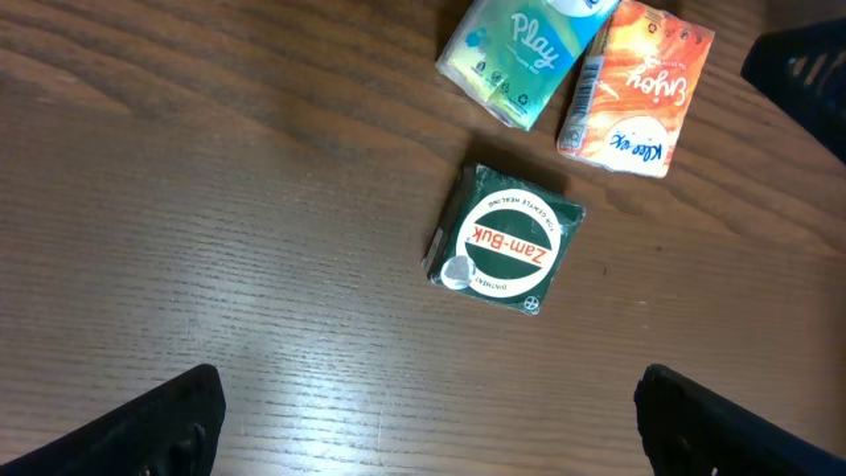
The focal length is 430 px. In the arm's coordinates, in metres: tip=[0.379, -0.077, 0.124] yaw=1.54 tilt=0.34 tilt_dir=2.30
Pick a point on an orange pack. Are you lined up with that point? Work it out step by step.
Orange pack: at (644, 61)
Where the gripper would land: (359, 249)
Error right in the image ≈ 0.130 m
Error up in the image ≈ 0.093 m
Image right, in the arm's axes = (cos(yaw), sin(yaw)) = (cos(1.54), sin(1.54)) = (0.031, 1.000)
Image up, in the arm's axes = (-sin(yaw), cos(yaw)) = (-1.000, 0.031)
Move = error right × image right + error up × image up = 0.130 × (0.031, 1.000) + 0.093 × (-1.000, 0.031) = (-0.089, 0.133) m
Target = tip + move = (0.379, -0.077) + (-0.089, 0.133) = (0.290, 0.056) m
Distance to move = √((-0.089)² + 0.133²) = 0.160 m
Lined up (within 0.02 m)? 0.160 ≥ 0.02, so no
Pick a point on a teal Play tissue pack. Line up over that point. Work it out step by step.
Teal Play tissue pack: at (521, 39)
Where the gripper would land: (359, 249)
Error right in the image ≈ 0.066 m
Error up in the image ≈ 0.097 m
Image right, in the arm's axes = (cos(yaw), sin(yaw)) = (cos(1.54), sin(1.54)) = (0.031, 1.000)
Image up, in the arm's axes = (-sin(yaw), cos(yaw)) = (-1.000, 0.031)
Move = error right × image right + error up × image up = 0.066 × (0.031, 1.000) + 0.097 × (-1.000, 0.031) = (-0.095, 0.069) m
Target = tip + move = (0.379, -0.077) + (-0.095, 0.069) = (0.284, -0.008) m
Distance to move = √((-0.095)² + 0.069²) = 0.117 m
Lined up before moving (within 0.02 m)? 0.117 ≥ 0.02, so no
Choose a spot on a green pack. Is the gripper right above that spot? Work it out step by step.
Green pack: at (509, 224)
Where the gripper would land: (359, 249)
Error right in the image ≈ 0.069 m
Error up in the image ≈ 0.016 m
Image right, in the arm's axes = (cos(yaw), sin(yaw)) = (cos(1.54), sin(1.54)) = (0.031, 1.000)
Image up, in the arm's axes = (-sin(yaw), cos(yaw)) = (-1.000, 0.031)
Move = error right × image right + error up × image up = 0.069 × (0.031, 1.000) + 0.016 × (-1.000, 0.031) = (-0.014, 0.069) m
Target = tip + move = (0.379, -0.077) + (-0.014, 0.069) = (0.365, -0.008) m
Distance to move = √((-0.014)² + 0.069²) = 0.070 m
Lined up (within 0.02 m)? 0.070 ≥ 0.02, so no
